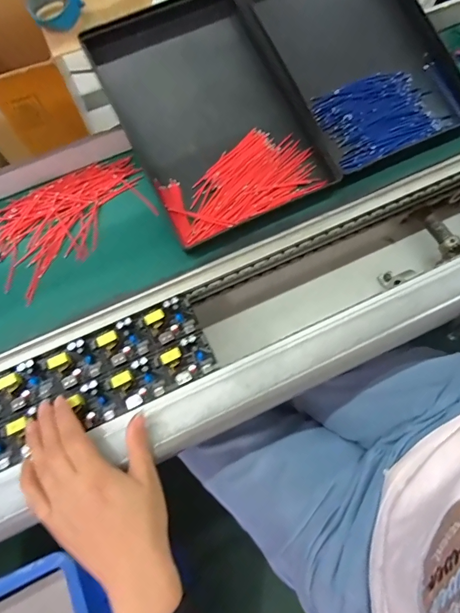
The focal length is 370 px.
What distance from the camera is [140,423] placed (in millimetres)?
319

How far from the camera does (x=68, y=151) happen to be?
1.465 feet

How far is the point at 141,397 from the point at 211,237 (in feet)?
0.594

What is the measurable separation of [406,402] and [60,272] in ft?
1.444

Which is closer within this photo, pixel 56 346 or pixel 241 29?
pixel 56 346

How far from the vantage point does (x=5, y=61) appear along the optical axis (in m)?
0.572

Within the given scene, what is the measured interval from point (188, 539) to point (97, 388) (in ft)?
2.775

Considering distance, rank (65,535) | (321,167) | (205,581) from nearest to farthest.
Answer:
(65,535), (321,167), (205,581)

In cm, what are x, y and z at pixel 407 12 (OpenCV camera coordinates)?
(22.3, -36.8, 46.7)

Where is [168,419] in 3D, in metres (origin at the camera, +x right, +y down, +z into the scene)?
(-0.058, 0.106, 0.345)

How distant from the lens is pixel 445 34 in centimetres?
52.2

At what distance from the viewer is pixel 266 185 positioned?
0.415m

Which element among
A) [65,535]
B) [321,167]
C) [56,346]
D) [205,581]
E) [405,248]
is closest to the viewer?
[65,535]

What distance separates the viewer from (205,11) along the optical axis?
0.444m

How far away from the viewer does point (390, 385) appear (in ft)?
1.544

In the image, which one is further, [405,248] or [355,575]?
[405,248]

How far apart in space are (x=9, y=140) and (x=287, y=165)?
36.8 centimetres

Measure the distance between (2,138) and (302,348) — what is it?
469 millimetres

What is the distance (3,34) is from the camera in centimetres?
55.3

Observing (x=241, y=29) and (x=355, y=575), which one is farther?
(x=241, y=29)

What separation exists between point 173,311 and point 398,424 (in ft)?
1.034

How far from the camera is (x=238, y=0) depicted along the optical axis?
1.442 ft

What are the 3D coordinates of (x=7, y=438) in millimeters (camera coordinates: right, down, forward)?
(-211, 125, 350)
